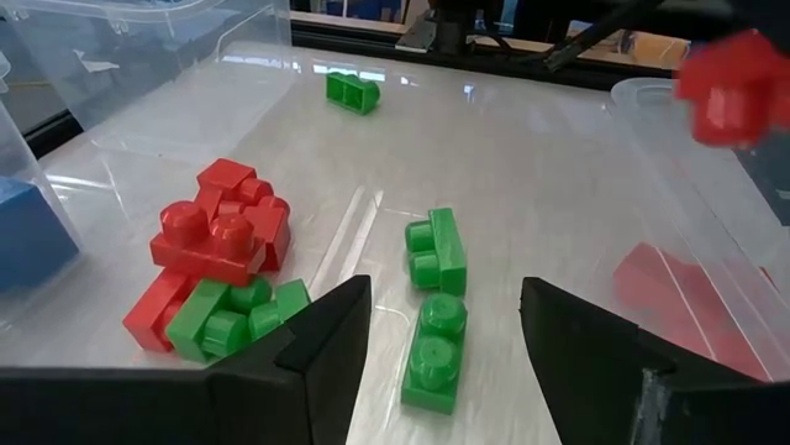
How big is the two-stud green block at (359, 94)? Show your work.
Real size ≈ 6.7 cm
Edge pixels: (328, 84), (377, 101)
Apparent size = √((377 - 328)² + (101 - 84)²) = 52 px
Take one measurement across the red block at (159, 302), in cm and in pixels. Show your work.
Real size ≈ 5.0 cm
Edge pixels: (143, 347), (171, 270)
Apparent size = √((171 - 143)² + (347 - 270)²) = 82 px
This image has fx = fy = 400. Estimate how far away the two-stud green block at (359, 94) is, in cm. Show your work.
Depth = focal length · real size / apparent size = 400 · 6.7 / 52 = 51.5 cm
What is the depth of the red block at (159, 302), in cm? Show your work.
Depth = focal length · real size / apparent size = 400 · 5.0 / 82 = 24.4 cm
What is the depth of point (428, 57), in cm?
61.6
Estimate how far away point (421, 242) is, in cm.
31.4
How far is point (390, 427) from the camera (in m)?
0.23
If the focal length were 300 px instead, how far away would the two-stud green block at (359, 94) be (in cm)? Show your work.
Depth = focal length · real size / apparent size = 300 · 6.7 / 52 = 38.7 cm
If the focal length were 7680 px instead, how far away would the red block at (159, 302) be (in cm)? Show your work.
Depth = focal length · real size / apparent size = 7680 · 5.0 / 82 = 468.3 cm
